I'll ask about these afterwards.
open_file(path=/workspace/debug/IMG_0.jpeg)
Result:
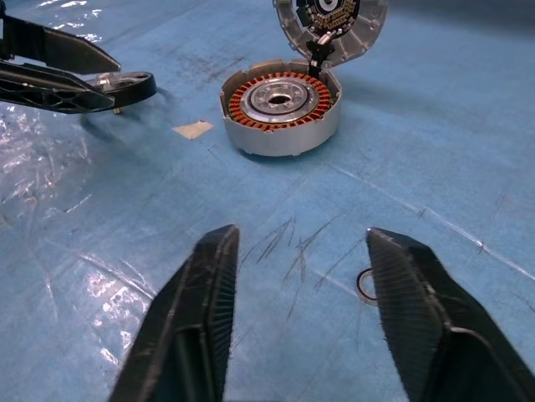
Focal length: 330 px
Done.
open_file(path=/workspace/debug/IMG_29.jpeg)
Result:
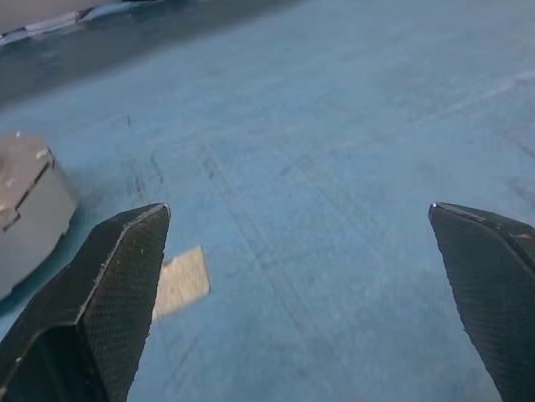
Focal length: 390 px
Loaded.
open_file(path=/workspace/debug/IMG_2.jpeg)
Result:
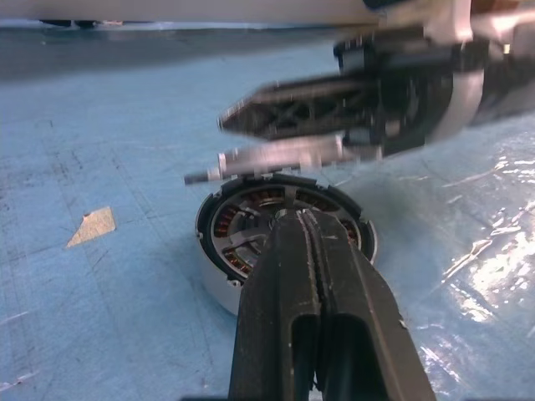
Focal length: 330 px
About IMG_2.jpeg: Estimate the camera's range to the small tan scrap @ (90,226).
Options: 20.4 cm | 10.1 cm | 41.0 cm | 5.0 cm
20.4 cm

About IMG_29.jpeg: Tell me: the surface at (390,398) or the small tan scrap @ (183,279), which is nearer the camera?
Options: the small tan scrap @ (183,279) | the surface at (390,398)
the surface at (390,398)

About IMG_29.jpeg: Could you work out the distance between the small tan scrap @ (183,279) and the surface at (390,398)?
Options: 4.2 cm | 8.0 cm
8.0 cm

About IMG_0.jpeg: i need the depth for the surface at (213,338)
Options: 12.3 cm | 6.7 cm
6.7 cm

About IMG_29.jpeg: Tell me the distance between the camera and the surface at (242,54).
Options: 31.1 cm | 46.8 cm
31.1 cm

